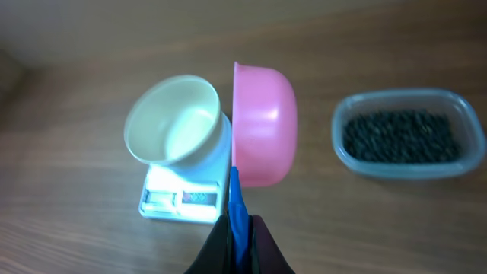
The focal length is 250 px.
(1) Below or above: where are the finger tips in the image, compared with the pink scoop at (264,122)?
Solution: In the image, the finger tips are below the pink scoop at (264,122).
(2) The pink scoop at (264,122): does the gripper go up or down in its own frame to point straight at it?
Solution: In the tool frame, the vertical direction toward the pink scoop at (264,122) is up.
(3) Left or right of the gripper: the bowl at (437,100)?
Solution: Confirmed: right.
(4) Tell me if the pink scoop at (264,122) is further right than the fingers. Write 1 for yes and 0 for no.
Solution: 1
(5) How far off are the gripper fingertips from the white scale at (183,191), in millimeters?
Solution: Roughly 340 mm.
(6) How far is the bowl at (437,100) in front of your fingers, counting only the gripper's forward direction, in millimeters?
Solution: The bowl at (437,100) is 244 mm ahead.
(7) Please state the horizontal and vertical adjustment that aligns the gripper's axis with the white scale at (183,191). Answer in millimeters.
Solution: You'd move 98 mm to the left and 185 mm down.
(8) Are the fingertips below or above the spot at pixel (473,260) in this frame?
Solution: In the frame, the fingertips are above the spot at pixel (473,260).
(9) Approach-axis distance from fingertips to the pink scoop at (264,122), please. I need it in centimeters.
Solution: About 3.2 cm.
